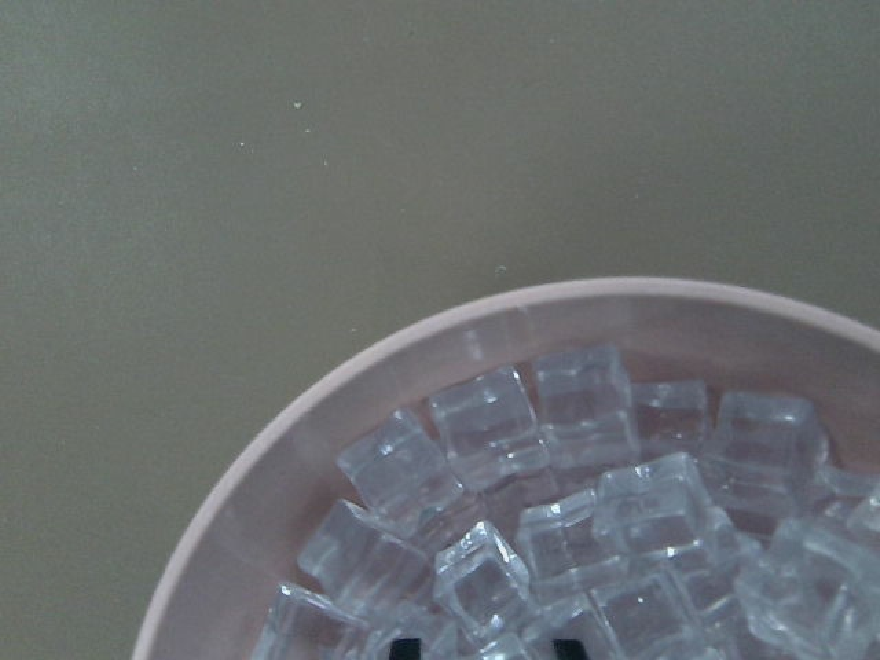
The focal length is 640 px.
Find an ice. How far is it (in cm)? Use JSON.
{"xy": [484, 415], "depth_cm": 16.2}
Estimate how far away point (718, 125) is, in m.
0.22
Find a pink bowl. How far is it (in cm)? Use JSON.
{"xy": [722, 336], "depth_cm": 13.4}
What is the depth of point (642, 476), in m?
0.16
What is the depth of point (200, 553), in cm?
12.8
